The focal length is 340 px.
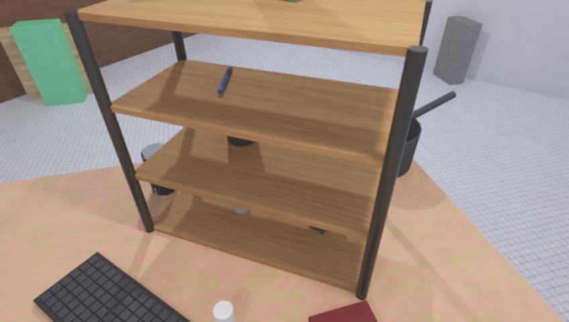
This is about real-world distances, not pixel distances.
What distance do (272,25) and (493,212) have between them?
6.477 feet

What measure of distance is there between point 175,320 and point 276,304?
0.583ft

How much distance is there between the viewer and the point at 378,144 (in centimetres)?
48.3

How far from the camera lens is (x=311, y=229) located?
0.754 m

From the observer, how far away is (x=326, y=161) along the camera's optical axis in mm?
702

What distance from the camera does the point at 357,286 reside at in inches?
24.34

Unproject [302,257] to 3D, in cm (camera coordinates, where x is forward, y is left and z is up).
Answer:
(69.6, -3.6, -19.6)

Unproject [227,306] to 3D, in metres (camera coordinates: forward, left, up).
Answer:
(0.533, 0.090, -0.227)

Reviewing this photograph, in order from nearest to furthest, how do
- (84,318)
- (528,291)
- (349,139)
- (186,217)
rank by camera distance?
(349,139)
(84,318)
(528,291)
(186,217)

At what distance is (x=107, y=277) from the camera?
658 mm

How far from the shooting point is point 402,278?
66.8cm

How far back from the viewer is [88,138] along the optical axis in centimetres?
257.1

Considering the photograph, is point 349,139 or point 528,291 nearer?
point 349,139

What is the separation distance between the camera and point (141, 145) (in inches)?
97.94

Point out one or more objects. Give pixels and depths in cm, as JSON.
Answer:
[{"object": "pen", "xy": [225, 80], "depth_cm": 63.6}]

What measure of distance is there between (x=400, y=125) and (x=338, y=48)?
11.5cm

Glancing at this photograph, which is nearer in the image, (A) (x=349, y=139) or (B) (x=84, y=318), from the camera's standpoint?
(A) (x=349, y=139)

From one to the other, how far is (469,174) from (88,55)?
7.422 feet
